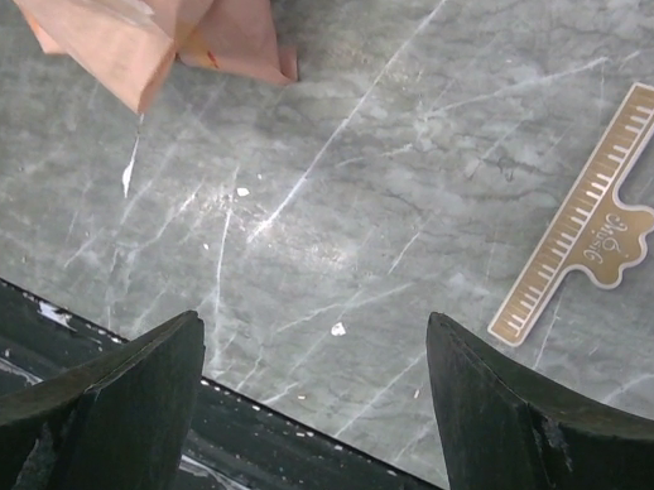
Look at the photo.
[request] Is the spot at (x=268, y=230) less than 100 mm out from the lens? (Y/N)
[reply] N
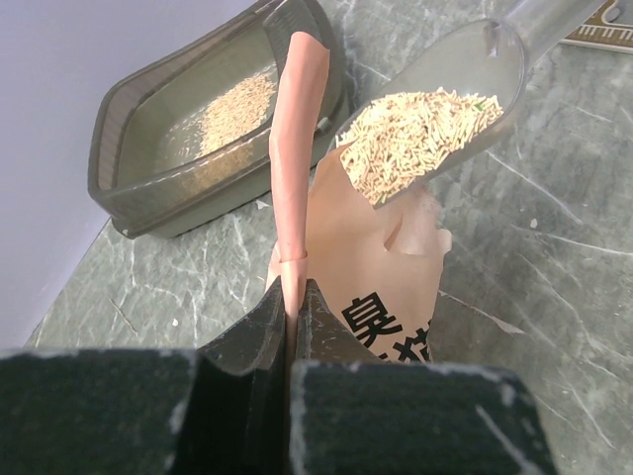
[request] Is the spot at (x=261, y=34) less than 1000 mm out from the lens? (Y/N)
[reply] Y
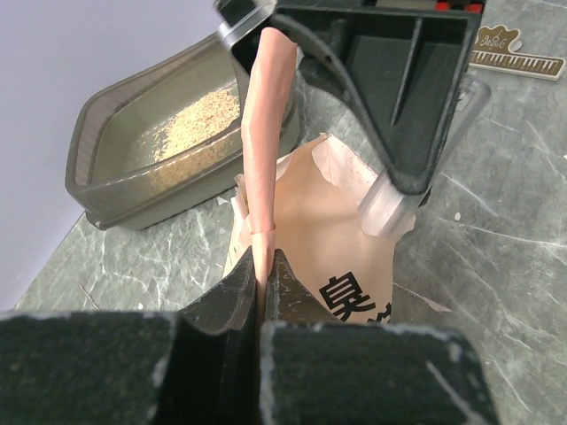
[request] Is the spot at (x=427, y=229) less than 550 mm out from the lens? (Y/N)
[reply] Y
